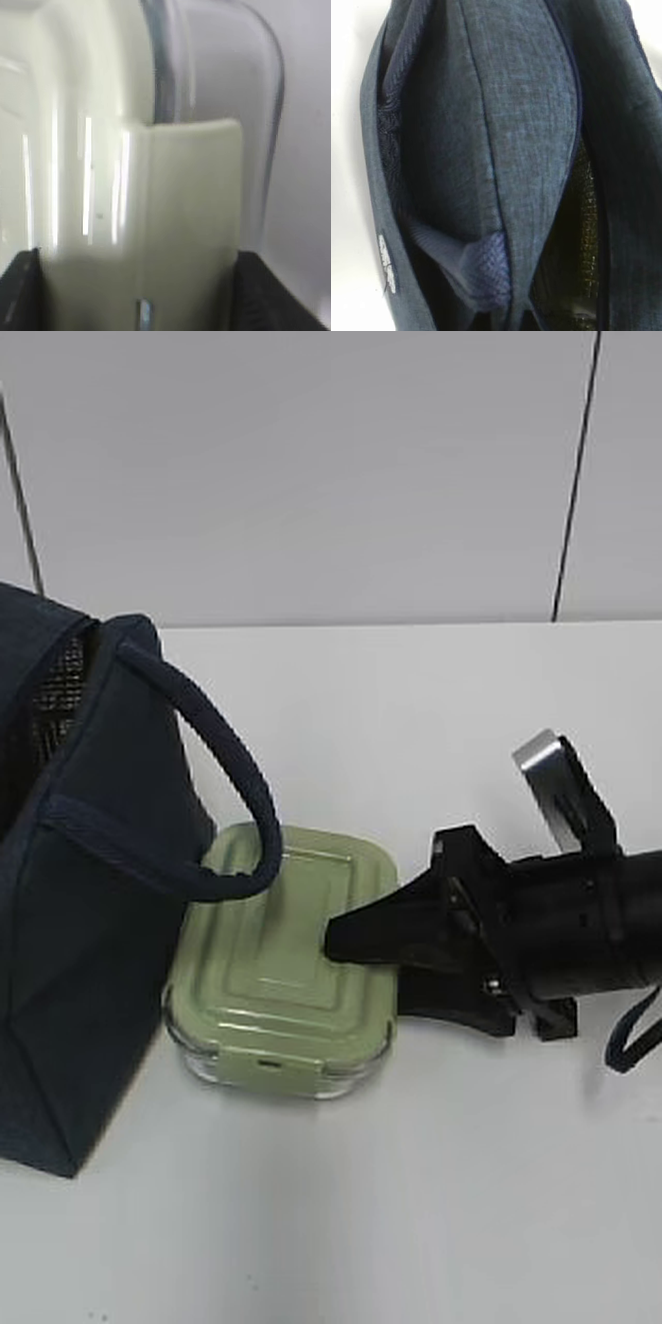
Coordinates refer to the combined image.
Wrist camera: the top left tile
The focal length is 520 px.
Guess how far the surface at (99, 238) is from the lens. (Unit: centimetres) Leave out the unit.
8.9
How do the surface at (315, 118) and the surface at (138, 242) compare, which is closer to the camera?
surface at (138, 242)
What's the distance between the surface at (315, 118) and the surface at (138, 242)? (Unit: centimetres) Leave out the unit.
6.8
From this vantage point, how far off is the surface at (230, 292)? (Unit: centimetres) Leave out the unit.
10.1
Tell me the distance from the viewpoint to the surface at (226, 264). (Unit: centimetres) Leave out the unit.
10.2
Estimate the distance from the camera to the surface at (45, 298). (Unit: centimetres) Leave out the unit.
10.0
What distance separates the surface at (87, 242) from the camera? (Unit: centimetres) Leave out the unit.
9.1
